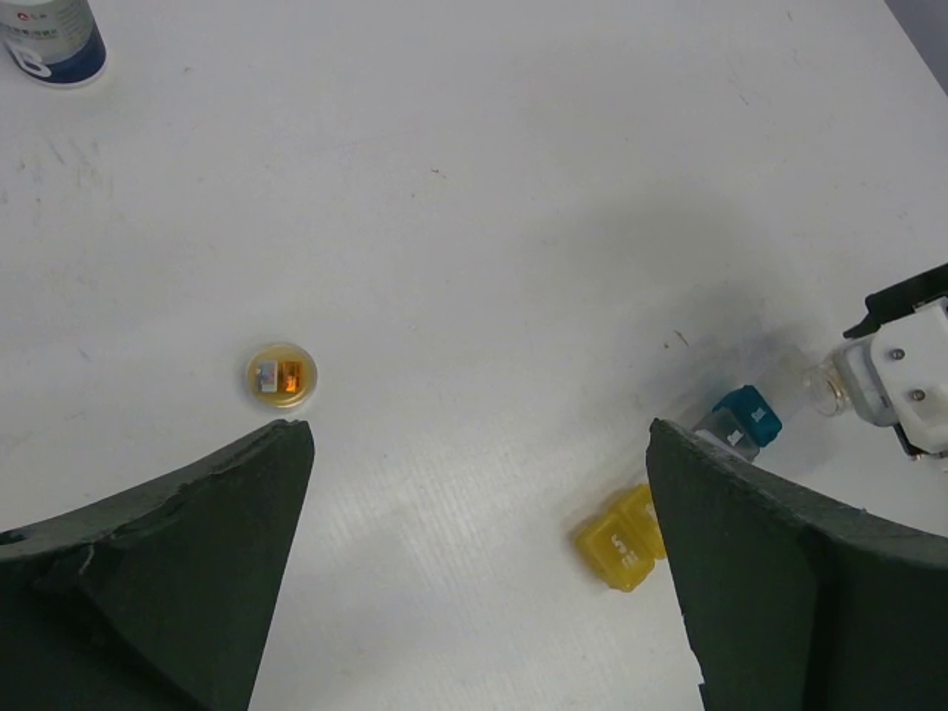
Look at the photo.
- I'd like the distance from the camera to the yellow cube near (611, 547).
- 341 millimetres
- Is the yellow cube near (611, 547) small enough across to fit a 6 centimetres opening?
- yes
